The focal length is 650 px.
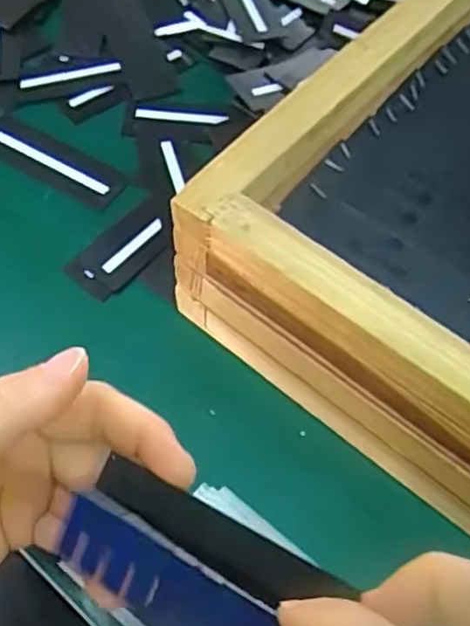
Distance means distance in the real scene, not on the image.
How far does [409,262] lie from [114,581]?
0.162 metres

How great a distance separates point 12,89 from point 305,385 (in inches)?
10.63

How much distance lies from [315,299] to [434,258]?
0.057 metres

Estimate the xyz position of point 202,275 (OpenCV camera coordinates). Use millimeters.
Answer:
(-15, -15, 288)

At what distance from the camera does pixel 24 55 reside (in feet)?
1.418

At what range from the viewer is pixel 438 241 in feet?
0.871

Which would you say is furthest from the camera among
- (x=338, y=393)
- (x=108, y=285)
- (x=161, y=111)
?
(x=161, y=111)

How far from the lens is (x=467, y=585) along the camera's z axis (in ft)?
0.487

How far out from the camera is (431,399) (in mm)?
227

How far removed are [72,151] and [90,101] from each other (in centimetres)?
4.5

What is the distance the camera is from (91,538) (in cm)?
18.5

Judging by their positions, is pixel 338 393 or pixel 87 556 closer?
pixel 87 556

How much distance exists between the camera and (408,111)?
0.304 meters

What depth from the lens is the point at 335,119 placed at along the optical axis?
29.1 centimetres

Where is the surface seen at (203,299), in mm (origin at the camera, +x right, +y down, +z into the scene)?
(-15, -5, 302)

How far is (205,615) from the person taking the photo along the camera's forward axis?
0.173m

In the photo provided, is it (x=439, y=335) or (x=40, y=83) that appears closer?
(x=439, y=335)

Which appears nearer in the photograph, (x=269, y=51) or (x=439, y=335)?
(x=439, y=335)

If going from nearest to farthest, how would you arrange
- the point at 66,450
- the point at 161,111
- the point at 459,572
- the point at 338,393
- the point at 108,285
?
the point at 459,572 < the point at 66,450 < the point at 338,393 < the point at 108,285 < the point at 161,111

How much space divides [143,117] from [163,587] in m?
0.304

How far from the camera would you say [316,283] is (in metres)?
0.235

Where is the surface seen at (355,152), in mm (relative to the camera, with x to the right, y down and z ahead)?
(51, -68, 292)
